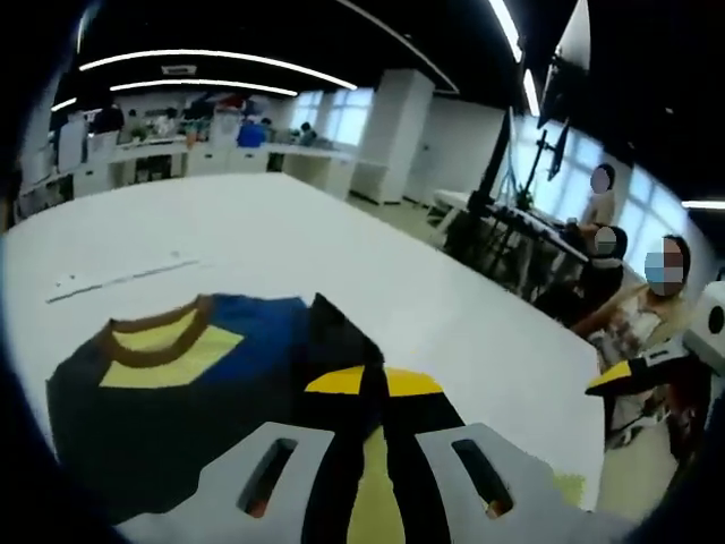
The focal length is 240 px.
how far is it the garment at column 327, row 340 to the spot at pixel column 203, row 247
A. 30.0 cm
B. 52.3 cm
A.
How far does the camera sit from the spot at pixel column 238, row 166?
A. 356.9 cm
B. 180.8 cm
B.
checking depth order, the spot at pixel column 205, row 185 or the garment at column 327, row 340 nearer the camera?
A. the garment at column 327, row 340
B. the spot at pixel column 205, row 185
A.
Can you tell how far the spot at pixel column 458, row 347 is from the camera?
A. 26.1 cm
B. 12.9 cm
A.
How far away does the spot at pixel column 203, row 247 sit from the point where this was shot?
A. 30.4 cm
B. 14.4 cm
A.
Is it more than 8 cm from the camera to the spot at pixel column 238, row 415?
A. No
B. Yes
B.
